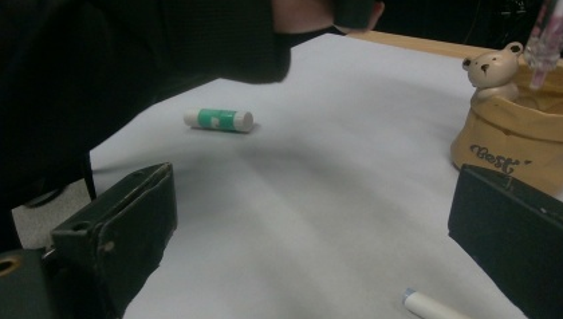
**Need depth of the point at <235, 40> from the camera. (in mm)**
Somewhere near 184 mm.

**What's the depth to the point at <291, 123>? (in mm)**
Roughly 367 mm.

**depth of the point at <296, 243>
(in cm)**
Maybe 22.7 cm.

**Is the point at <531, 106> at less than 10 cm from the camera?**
No

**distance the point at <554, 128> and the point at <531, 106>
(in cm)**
It comes to 7.1 cm.

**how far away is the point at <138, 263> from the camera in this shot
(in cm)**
It's about 6.9 cm away.

